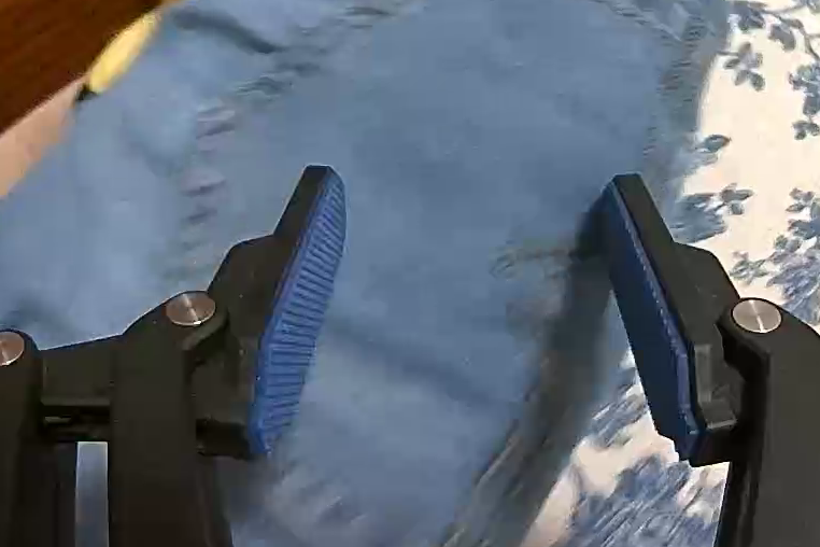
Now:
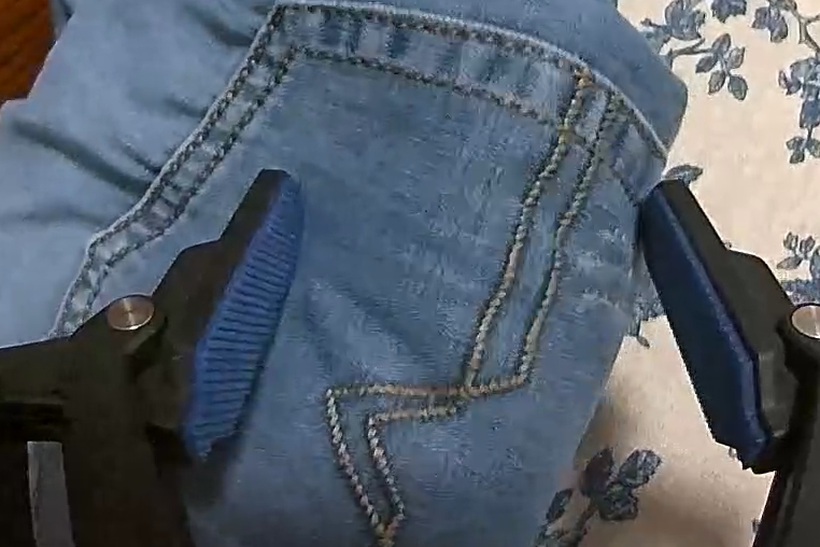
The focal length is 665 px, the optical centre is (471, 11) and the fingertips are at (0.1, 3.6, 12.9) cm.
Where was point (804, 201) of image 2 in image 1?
[804, 168]
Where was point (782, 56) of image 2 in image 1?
[790, 62]
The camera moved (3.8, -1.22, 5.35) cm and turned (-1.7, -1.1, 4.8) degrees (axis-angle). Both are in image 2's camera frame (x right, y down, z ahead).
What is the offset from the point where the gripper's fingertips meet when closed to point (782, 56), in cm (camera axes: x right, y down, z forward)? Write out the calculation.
In image 1: (790, 62)
Lens distortion: significant, but it mostly cancels in the depth
Without the rotation = (790, 62) rotated by (1.7, 1.1, -4.8) degrees = (808, 15)
Disparity in y = 15 - 56 = -41 px
Pixels from centre = 15 - 11 = 4 px
Depth = (focal length × move down - pixels from centre × move ahead) / disparity = (665 × (-1.22) - 4 × 5.35) / (-41) = (-811.3 - 21.4) / (-41) = -832.7 / (-41) = 20.3 cm
Right of the camera ≈ 10.3 cm
Down from the camera ≈ 1.5 cm
Offset = (right, down, depth) - fingertips = (10.3, 1.5, 20.3) - (0.1, 3.6, 12.9) = (10.2, -2.1, 7.4) cm
Between the fingers? no
